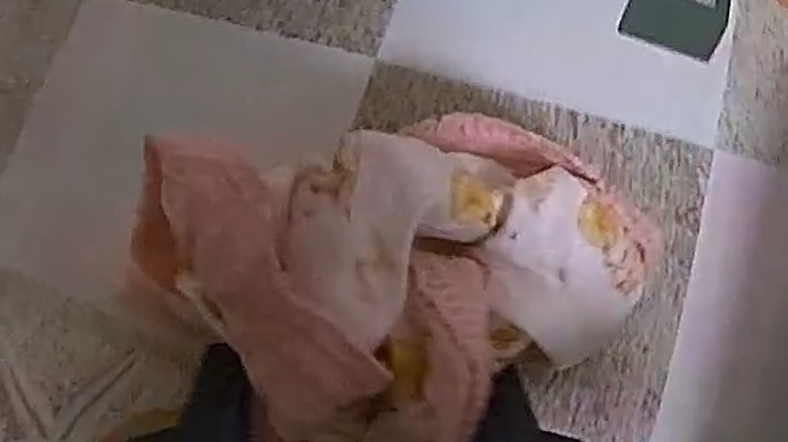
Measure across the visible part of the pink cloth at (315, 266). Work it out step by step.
Actual size ≈ 5.9 cm
Opposite edges: (157, 139), (485, 402)
Size in pixels = √((485 - 157)² + (402 - 139)²) = 420 px
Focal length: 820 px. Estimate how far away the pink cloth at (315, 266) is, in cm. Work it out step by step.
Depth = focal length × actual size / size in pixels = 820 × 5.9 / 420 = 11.5 cm
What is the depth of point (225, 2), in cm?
16.4
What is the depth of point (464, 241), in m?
0.113
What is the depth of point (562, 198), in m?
0.115
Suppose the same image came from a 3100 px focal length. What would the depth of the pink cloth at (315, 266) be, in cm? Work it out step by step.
Depth = focal length × actual size / size in pixels = 3100 × 5.9 / 420 = 43.5 cm
